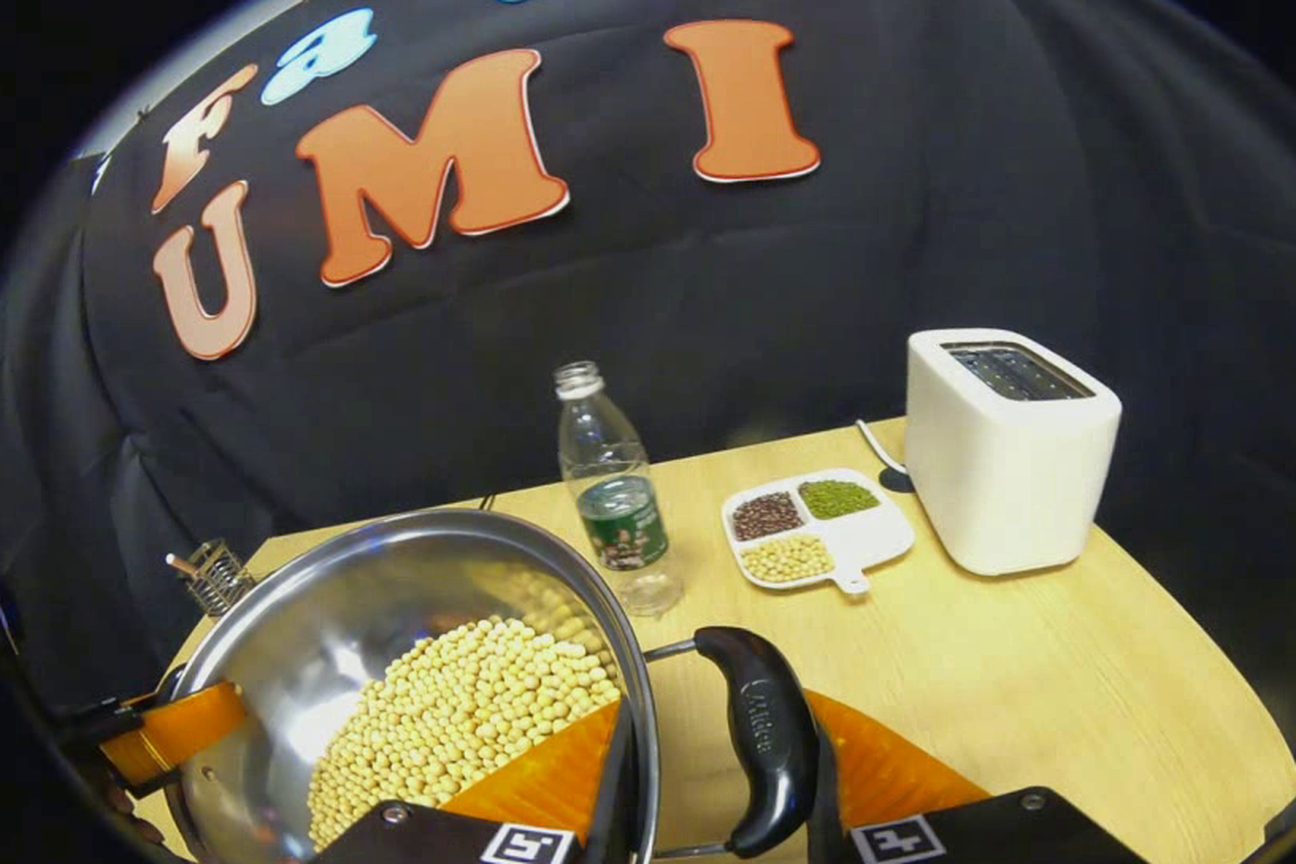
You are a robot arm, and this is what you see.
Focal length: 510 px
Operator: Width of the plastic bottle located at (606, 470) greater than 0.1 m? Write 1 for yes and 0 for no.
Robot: 0
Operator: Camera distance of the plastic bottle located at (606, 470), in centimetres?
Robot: 33.5
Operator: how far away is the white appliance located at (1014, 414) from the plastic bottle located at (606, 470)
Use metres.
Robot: 0.274
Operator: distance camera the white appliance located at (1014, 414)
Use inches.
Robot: 11.1
